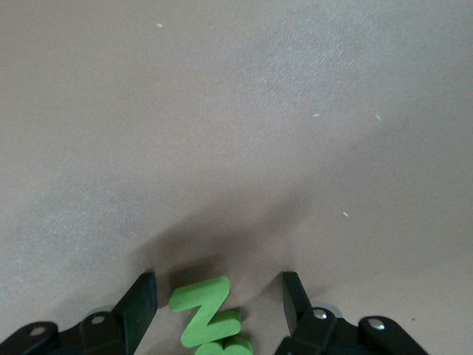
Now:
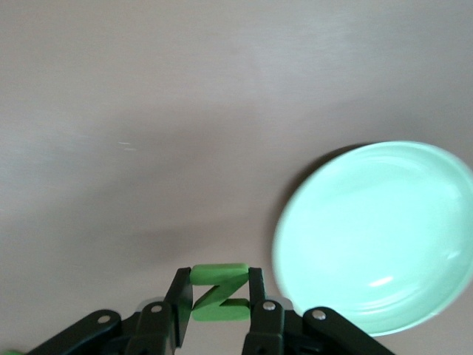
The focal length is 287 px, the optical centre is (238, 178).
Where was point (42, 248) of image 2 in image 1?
[256, 92]
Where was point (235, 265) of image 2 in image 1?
moved
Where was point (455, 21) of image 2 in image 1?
out of view
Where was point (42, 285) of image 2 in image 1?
[264, 174]
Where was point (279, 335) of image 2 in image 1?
on the gripper
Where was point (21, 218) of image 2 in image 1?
[212, 36]
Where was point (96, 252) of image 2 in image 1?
[355, 76]
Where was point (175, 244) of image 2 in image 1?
out of view
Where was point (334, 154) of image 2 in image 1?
out of view
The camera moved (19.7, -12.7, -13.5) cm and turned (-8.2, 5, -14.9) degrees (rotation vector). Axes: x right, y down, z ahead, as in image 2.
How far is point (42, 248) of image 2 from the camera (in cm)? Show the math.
In image 1: (256, 92)
Lens distortion: small
Without the rotation = (256, 92) rotated by (8.2, -5, 14.9) degrees = (260, 51)
Shift in x = 260 - 42 = 218 px
Pixels from centre = 260 - 238 = 22 px
Depth = (focal length * move right - pixels from centre * move ahead) / shift = (287 * 19.7 - 22 * (-13.5)) / 218 = (5653.9 - (-297)) / 218 = 5950.9 / 218 = 27.3 cm
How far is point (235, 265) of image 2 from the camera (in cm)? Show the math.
In image 1: it moved, so can't triangulate
Depth by eye ≈ 15.2 cm
